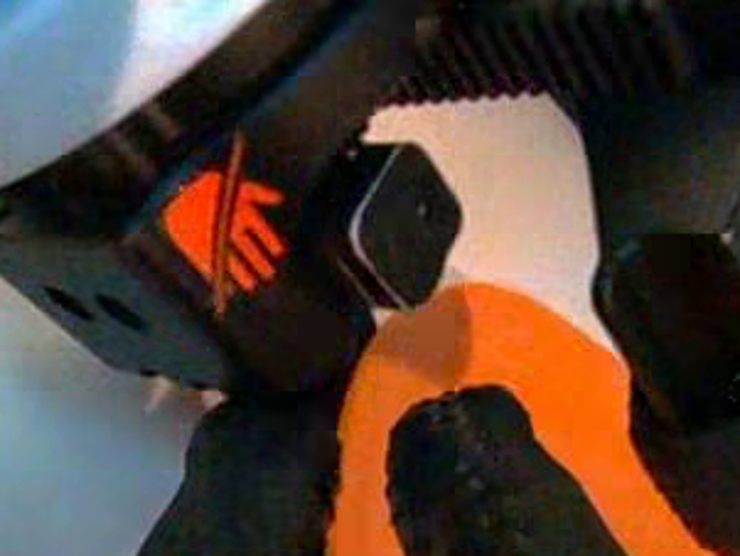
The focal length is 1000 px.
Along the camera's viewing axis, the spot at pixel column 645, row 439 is 12 centimeters out.
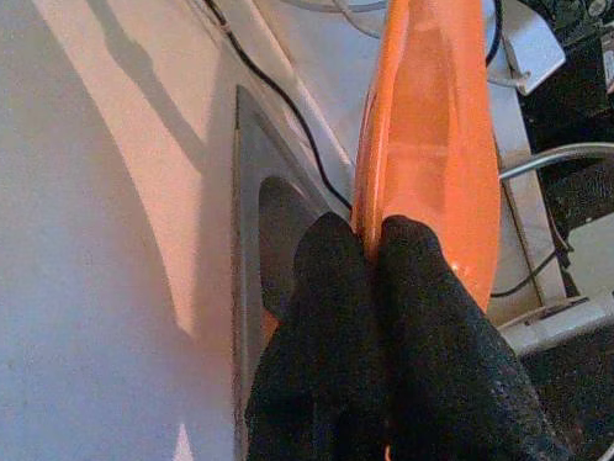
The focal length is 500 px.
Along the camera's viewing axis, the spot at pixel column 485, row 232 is 23 centimeters out.
